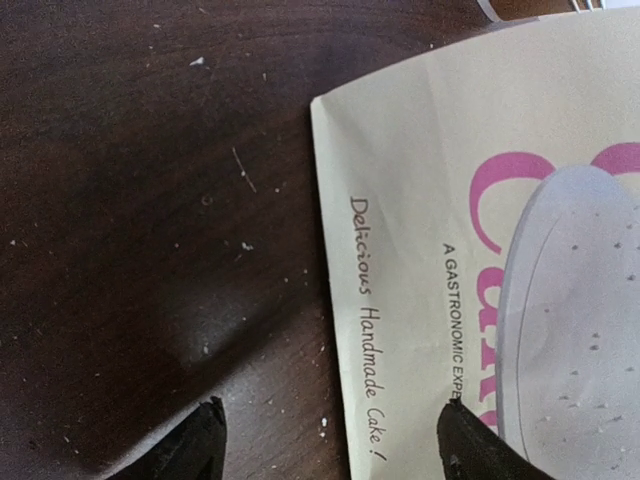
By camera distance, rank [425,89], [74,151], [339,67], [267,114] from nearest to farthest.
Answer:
1. [74,151]
2. [425,89]
3. [267,114]
4. [339,67]

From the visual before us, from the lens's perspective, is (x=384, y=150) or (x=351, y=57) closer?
(x=384, y=150)

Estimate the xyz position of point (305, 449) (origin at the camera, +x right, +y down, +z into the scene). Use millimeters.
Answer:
(-11, 94, 139)

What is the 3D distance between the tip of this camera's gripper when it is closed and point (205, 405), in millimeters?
38

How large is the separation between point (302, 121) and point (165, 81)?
0.06 metres

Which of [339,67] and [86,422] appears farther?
[339,67]

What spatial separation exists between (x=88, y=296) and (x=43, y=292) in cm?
1.5

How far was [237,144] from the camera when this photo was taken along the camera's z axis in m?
0.11

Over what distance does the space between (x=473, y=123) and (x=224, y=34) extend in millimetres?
95

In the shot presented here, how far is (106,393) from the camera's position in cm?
8.6

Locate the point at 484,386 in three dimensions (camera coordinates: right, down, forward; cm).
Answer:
(5.1, 4.5, 9.6)

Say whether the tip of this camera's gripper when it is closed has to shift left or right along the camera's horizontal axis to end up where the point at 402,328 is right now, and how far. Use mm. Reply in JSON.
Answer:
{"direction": "right", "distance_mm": 26}

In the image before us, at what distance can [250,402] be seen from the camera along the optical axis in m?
0.12

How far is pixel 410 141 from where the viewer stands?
0.11m

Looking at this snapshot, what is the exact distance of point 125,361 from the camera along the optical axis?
0.299ft

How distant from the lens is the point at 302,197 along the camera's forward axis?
0.13m

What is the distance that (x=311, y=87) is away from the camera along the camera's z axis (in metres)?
0.13

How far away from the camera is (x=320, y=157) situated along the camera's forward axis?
0.430 feet

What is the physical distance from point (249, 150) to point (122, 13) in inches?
2.80

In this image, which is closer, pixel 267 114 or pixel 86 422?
pixel 86 422

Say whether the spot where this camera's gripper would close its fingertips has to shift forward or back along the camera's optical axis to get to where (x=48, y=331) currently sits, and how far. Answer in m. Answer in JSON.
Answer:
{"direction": "back", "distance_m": 0.018}

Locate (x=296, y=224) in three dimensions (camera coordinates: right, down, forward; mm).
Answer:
(-13, -10, 131)

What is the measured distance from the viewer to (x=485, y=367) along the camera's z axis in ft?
0.32

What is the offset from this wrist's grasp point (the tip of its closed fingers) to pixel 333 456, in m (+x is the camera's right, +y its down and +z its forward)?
(0.001, 0.053, 0.057)

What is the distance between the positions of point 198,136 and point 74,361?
0.278ft

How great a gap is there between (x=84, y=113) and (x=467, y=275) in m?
0.13

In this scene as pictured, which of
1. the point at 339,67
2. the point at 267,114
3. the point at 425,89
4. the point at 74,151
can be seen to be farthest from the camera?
the point at 339,67
